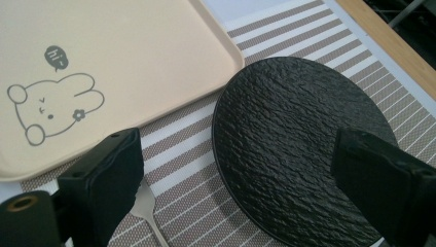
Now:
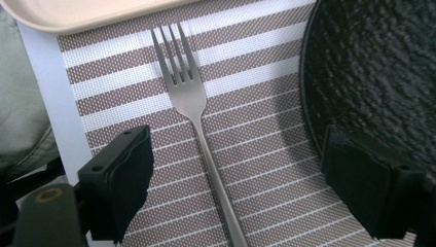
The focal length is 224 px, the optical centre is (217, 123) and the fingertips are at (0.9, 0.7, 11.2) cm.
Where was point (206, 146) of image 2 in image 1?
[162, 238]
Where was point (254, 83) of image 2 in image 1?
[189, 176]
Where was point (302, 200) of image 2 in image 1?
out of view
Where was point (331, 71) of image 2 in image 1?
[238, 154]
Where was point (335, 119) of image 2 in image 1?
[252, 186]
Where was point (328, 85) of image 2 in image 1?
[239, 163]
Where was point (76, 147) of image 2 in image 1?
out of view
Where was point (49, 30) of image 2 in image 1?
[14, 179]
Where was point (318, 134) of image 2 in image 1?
[242, 200]
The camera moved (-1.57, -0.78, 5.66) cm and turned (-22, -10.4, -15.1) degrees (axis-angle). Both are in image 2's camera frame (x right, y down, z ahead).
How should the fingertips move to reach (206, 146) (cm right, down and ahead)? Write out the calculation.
Match in image 1: (162, 238)
Lens distortion: small
Corrected for the turn = (162, 238) rotated by (22, 10.4, 15.1) degrees = (193, 132)
Disparity in y = 132 − 146 = -14 px
Pixels from centre = 132 − 123 = 9 px
Depth = (focal length × move down − pixels from centre × move ahead) / disparity = (224 × (-0.78) − 9 × 5.66) / (-14) = (-174.72 − 50.94) / (-14) = -225.66 / (-14) = 16.1 cm
Right of the camera = (x − centre x) × depth / focal length = (206 − 217) × 16.1 / 224 = -0.8 cm
Down from the camera = (y − centre y) × depth / focal length = (146 − 123) × 16.1 / 224 = 1.7 cm
Offset = (right, down, depth) − fingertips = (-0.8, 1.7, 16.1) − (0.9, 0.7, 11.2) = (-1.7, 1.0, 4.9) cm
If I closed now, would that point be between the fingertips? no
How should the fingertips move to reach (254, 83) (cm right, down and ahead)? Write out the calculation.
Match in image 1: (189, 176)
Lens distortion: small
Corrected for the turn = (189, 176) rotated by (22, 10.4, 15.1) degrees = (229, 86)
Disparity in x = 229 − 254 = -25 px
Pixels from centre = 229 − 217 = 12 px
Depth = (focal length × move right − pixels from centre × move ahead) / disparity = (224 × (-1.57) − 12 × 5.66) / (-25) = (-351.68 − 67.92) / (-25) = -419.6 / (-25) = 16.8 cm
Right of the camera = (x − centre x) × depth / focal length = (254 − 217) × 16.8 / 224 = 2.8 cm
Down from the camera = (y − centre y) × depth / focal length = (83 − 123) × 16.8 / 224 = -3.0 cm
Offset = (right, down, depth) − fingertips = (2.8, -3.0, 16.8) − (0.9, 0.7, 11.2) = (1.9, -3.7, 5.6) cm
If I closed now, would that point be between the fingertips? no
